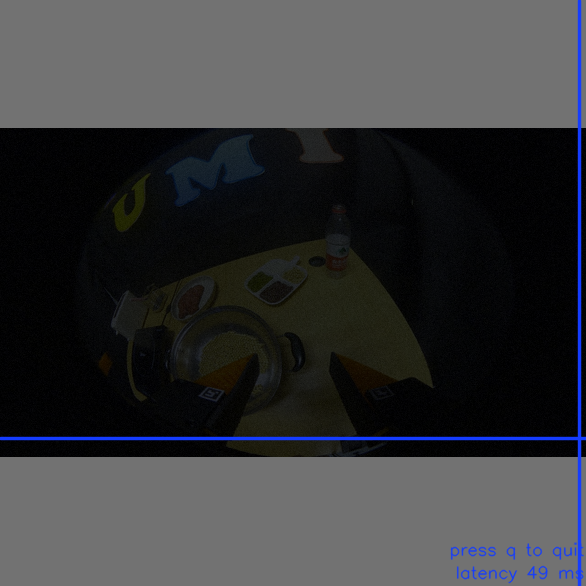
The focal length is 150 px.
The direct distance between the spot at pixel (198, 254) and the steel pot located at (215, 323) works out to 39.4 centimetres.
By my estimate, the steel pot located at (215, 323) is 31.8 centimetres from the camera.
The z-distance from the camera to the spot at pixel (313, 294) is 37.9 centimetres.
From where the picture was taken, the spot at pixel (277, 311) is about 36.1 centimetres away.
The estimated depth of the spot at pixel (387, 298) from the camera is 32.5 centimetres.
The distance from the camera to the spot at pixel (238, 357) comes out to 29.0 centimetres.
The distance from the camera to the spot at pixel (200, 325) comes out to 30.5 centimetres.
